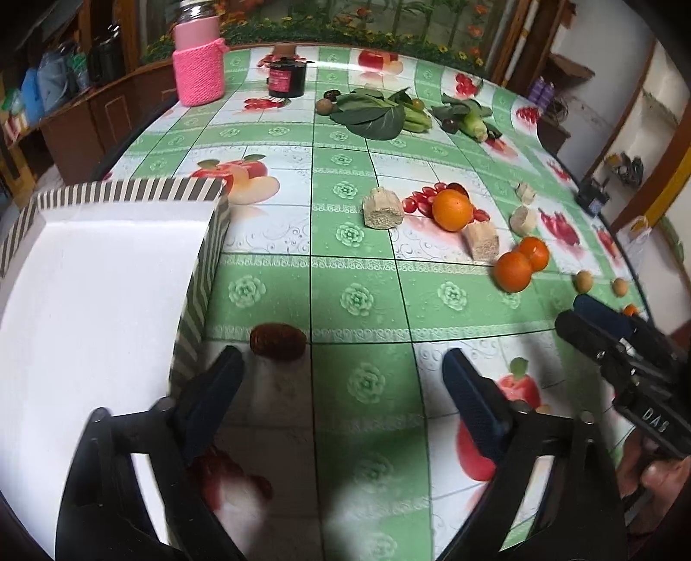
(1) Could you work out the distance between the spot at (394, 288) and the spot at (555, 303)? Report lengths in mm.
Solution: 166
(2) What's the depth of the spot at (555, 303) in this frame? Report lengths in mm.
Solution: 188
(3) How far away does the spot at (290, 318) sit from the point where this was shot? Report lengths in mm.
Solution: 148
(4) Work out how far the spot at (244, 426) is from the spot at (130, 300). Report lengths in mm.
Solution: 105
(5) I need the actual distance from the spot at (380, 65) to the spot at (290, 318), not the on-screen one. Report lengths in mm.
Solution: 518
